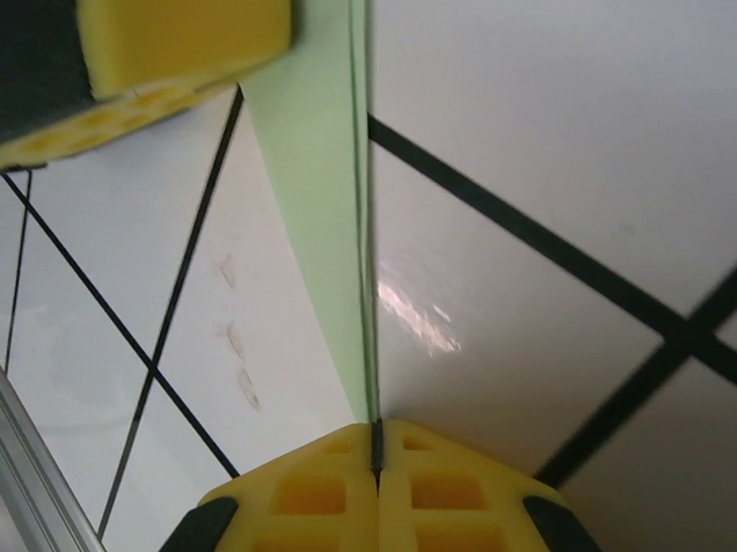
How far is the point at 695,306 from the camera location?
2.46 inches

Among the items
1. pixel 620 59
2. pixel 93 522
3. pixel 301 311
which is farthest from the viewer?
pixel 93 522

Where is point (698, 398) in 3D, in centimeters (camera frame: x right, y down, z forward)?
(4.7, 1.7, 6.4)

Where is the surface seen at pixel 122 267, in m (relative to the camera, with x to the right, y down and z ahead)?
(-0.080, -0.003, 0.149)

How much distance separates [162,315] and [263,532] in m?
0.10

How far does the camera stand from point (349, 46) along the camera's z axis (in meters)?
0.09

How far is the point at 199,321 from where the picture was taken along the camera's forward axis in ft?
0.42

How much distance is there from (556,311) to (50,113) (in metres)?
0.08

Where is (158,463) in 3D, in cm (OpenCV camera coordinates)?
(-7.1, 6.3, 15.2)

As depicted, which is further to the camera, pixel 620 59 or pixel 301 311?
pixel 301 311

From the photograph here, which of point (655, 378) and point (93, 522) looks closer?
point (655, 378)

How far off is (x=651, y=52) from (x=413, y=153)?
38mm

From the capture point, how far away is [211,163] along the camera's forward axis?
0.12 metres

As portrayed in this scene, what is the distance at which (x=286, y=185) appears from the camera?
0.337ft

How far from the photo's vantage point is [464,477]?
7.0cm

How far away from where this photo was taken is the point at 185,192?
124mm

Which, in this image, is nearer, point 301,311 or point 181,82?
point 181,82

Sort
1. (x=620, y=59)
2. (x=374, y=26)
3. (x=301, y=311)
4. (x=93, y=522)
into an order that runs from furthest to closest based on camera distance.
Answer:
(x=93, y=522) > (x=301, y=311) > (x=374, y=26) > (x=620, y=59)

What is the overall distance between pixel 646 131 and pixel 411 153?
0.04m

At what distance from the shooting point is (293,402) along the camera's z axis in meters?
0.11

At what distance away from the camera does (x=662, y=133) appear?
0.204 feet

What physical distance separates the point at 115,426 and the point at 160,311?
0.06m
